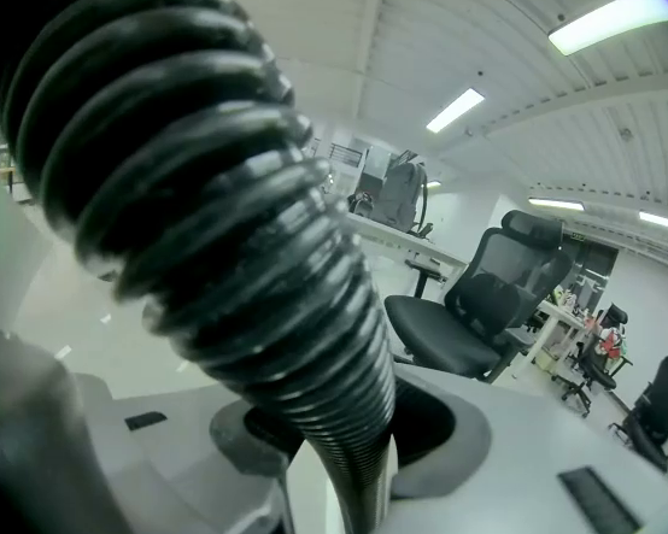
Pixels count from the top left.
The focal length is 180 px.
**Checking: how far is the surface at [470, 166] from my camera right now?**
Maybe 127.8 inches.

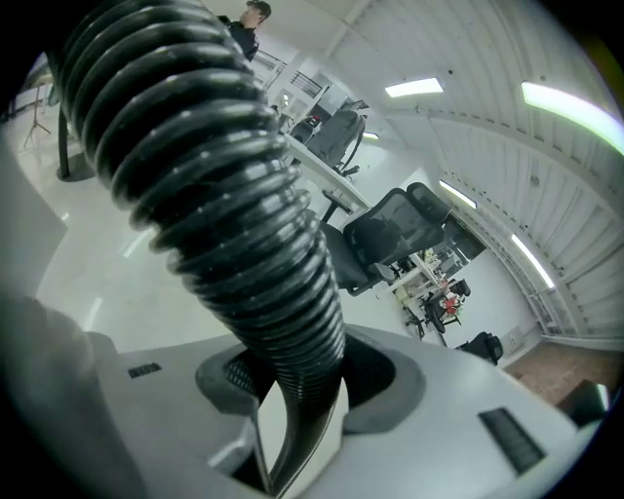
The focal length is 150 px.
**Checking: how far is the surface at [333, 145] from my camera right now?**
Maybe 32.5 inches.

